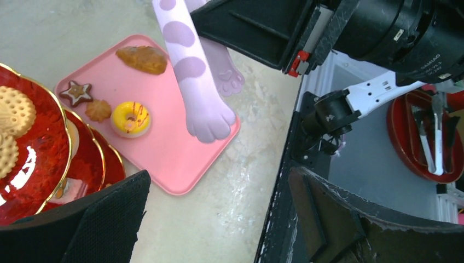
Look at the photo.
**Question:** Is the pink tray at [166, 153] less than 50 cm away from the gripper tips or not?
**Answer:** yes

